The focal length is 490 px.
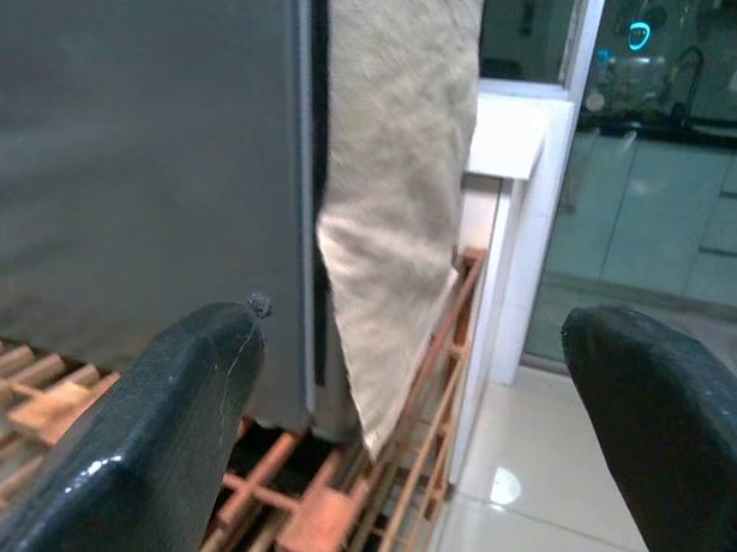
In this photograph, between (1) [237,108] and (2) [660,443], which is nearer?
(2) [660,443]

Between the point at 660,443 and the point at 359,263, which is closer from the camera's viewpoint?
the point at 660,443

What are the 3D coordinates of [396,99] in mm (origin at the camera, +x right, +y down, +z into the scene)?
(16, -97, 264)

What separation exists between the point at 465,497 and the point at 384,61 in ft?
3.205

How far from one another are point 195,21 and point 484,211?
53.6 cm

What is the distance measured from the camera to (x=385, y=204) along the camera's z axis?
0.962ft

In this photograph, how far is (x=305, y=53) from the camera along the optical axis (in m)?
0.230

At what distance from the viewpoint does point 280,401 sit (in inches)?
13.24

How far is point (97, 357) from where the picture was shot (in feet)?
1.312

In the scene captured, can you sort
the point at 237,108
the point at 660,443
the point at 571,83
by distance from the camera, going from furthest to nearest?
the point at 571,83, the point at 237,108, the point at 660,443

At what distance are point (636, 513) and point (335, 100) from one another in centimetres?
21.3

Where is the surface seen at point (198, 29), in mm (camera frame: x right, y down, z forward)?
(-87, -127, 246)

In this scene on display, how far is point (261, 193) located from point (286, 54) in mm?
75

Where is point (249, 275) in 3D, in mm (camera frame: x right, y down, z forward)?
(-73, 0, 298)

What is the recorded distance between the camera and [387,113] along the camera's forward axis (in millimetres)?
262

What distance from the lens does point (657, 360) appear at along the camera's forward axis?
0.070m

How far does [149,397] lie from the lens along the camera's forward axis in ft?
0.209

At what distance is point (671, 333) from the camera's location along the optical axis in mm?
78

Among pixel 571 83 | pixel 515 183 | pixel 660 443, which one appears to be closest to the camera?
pixel 660 443

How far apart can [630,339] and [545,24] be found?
1.176m

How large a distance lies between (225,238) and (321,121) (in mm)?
97

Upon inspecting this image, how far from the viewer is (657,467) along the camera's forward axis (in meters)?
0.070

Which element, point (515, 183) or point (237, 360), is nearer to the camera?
point (237, 360)
